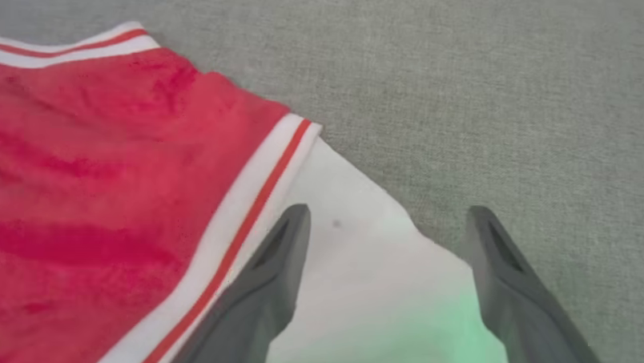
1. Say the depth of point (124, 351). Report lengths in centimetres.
The depth is 13.7 centimetres.
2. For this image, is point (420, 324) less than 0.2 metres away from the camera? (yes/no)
Yes.
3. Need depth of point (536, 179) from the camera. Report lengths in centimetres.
It's roughly 16.7 centimetres from the lens.
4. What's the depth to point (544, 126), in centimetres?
Its depth is about 17.7 centimetres.
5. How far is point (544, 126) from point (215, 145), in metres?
About 0.149 metres, straight-line.
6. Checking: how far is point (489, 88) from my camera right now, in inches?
I'd say 7.2 inches.
